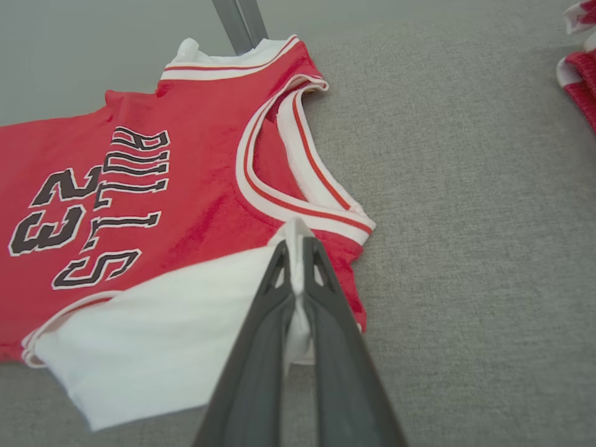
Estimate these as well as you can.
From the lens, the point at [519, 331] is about 13.4 centimeters away.
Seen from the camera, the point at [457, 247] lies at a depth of 15.9 centimeters.
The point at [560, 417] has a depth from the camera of 11.7 centimeters.
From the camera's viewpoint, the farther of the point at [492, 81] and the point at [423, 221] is the point at [492, 81].
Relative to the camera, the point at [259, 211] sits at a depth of 19.1 centimeters.
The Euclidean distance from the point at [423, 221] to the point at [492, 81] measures 12.7 centimeters.
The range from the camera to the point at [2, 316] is 20.8 centimeters.
